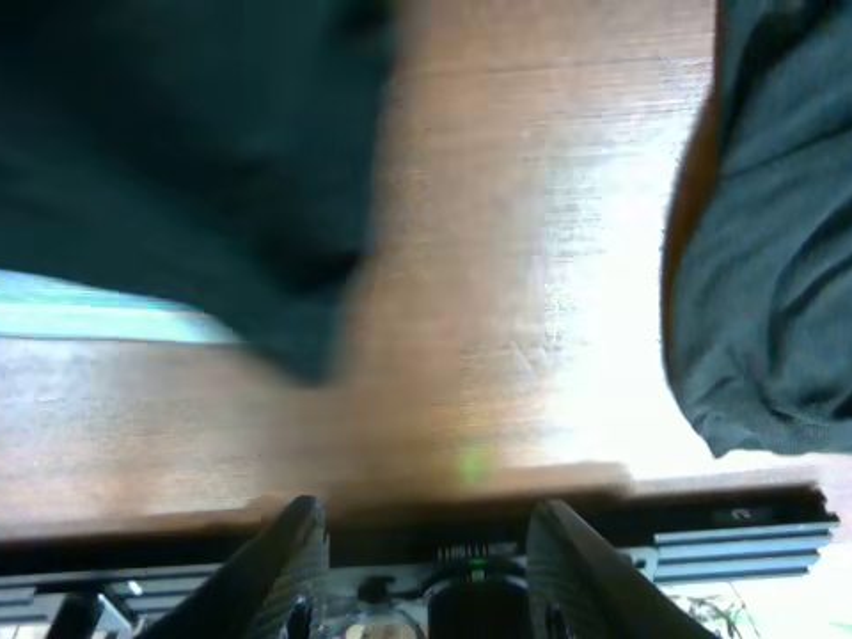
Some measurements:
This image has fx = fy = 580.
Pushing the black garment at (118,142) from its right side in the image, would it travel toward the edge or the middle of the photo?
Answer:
the edge
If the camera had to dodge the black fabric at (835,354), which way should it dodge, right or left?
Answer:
left
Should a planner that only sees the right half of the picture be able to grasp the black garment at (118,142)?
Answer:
no
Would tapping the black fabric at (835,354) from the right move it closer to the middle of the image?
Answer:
yes
